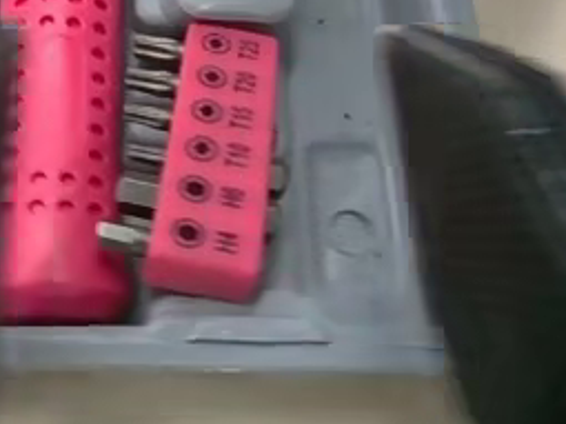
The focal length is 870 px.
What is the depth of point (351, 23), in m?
0.169
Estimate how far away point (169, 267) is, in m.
0.132
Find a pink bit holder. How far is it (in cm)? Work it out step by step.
Position in the image: (205, 149)
Opposite edges: (166, 153), (274, 170)
Size in the image = √((274 - 166)² + (170 - 153)²) = 109 px
True size ≈ 1.8 cm
Distance = focal length × true size / size in the image = 870 × 1.8 / 109 = 14.4 cm
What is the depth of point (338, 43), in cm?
16.6
